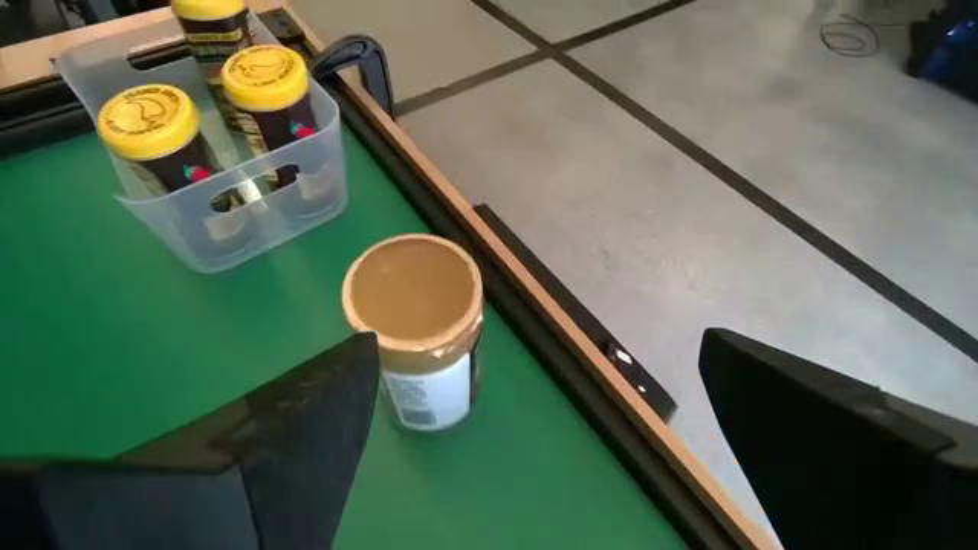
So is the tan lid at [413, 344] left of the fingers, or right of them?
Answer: The answer is left.
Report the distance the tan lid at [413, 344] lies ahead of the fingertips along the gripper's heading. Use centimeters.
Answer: It's 7.5 cm.
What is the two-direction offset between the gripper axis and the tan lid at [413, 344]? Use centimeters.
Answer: It's 4.0 cm left and 3.9 cm down.
